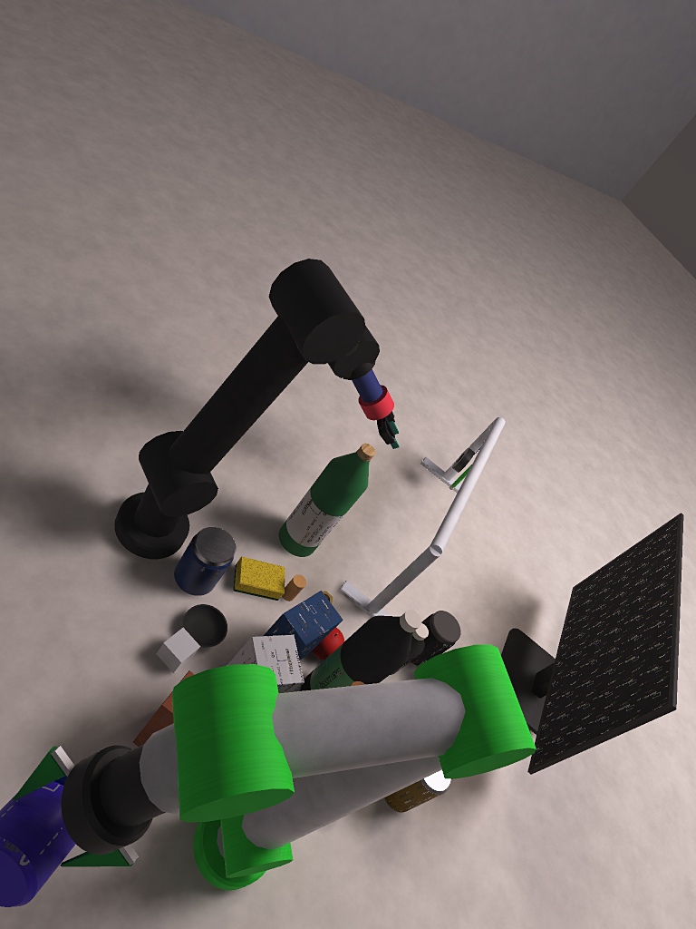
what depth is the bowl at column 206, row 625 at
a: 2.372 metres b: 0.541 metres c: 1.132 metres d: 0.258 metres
c

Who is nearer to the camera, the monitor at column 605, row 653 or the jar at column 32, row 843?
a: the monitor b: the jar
b

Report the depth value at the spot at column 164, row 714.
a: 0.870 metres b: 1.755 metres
a

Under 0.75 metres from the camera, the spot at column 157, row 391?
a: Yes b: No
b

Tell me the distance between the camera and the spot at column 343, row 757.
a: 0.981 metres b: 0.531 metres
b

